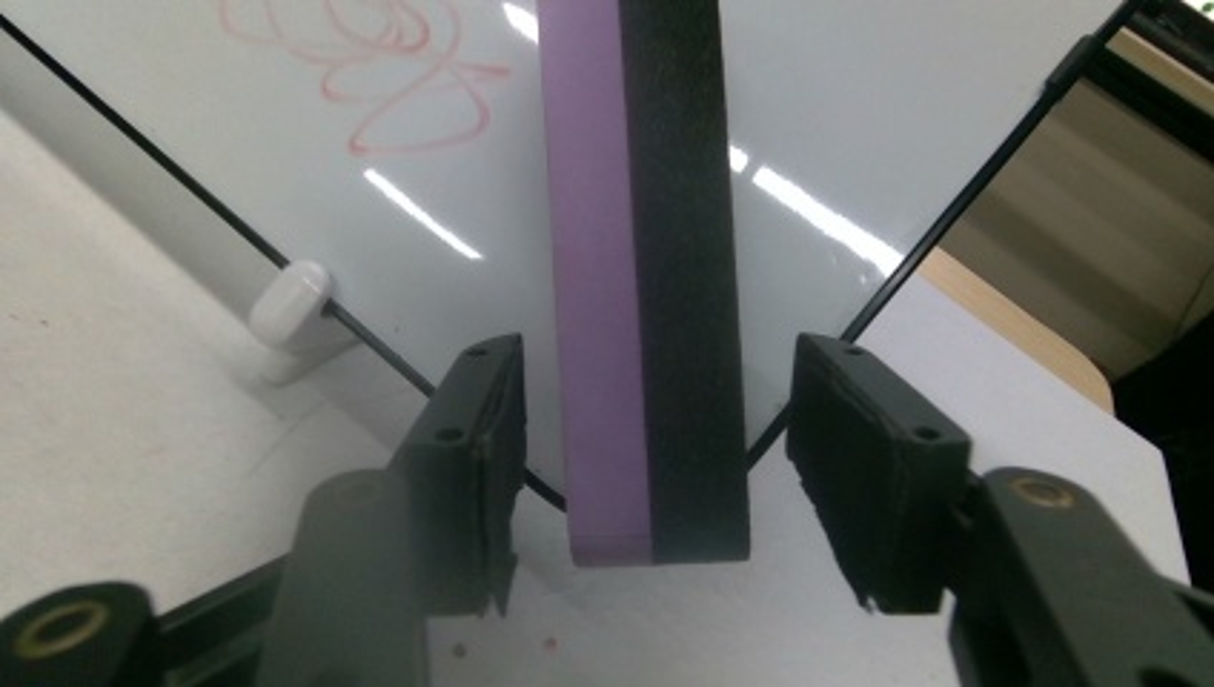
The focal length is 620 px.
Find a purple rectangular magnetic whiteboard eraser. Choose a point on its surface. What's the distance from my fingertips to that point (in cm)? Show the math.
Where the fingertips would meet: pixel (655, 379), depth ~ 11.2 cm
Purple rectangular magnetic whiteboard eraser: pixel (631, 50), depth ~ 7.8 cm
Ahead = object depth - fingertip depth = 7.8 - 11.2 = -3.4 cm
Right of the fingertips ~ -0.6 cm
Down from the fingertips ~ -4.3 cm
Straight-line distance = sqrt(ahead**2 + right**2 + down**2) = sqrt((-3.4)**2 + (-0.6)**2 + (-4.3)**2) = 5.5 cm
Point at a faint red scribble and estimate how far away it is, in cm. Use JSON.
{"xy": [385, 44], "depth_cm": 15.0}
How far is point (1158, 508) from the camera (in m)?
0.296
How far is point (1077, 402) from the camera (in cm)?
32.7
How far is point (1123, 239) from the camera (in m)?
1.233
